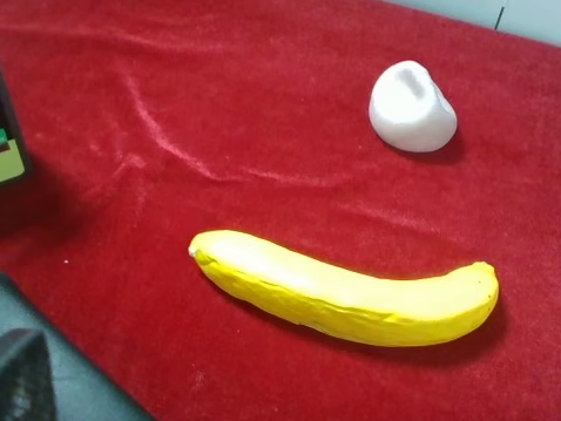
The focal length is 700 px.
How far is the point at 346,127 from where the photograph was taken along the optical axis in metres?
0.543

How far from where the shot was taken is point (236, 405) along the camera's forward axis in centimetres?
39.2

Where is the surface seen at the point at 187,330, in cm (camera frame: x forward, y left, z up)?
(41.9, 5.5, -7.0)

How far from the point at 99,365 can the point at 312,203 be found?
0.579 feet

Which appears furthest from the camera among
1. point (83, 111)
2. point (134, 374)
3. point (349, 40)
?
point (349, 40)

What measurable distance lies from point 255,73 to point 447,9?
0.213 metres

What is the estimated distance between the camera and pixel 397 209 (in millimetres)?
491

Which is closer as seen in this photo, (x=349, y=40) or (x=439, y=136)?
(x=439, y=136)

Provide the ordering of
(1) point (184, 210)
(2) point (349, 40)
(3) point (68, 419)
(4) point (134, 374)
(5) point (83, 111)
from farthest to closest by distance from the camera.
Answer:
(2) point (349, 40) → (5) point (83, 111) → (1) point (184, 210) → (4) point (134, 374) → (3) point (68, 419)

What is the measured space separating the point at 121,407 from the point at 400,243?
0.210 meters

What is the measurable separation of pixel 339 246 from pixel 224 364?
0.367 feet

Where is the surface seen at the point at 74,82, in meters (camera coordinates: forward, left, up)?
(0.554, 0.160, 0.099)

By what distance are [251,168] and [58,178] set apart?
0.435ft

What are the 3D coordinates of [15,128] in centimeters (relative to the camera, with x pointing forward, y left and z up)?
(45.2, 16.7, 5.2)

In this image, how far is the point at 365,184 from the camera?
19.85 inches

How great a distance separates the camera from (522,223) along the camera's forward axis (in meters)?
0.491

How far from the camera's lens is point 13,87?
547 mm

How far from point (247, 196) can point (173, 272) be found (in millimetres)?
79

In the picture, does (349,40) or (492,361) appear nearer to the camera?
(492,361)

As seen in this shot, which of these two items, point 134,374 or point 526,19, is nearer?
point 134,374

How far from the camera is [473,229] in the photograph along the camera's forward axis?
19.06 inches

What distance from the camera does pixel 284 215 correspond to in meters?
0.481

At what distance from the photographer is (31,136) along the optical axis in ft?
1.684
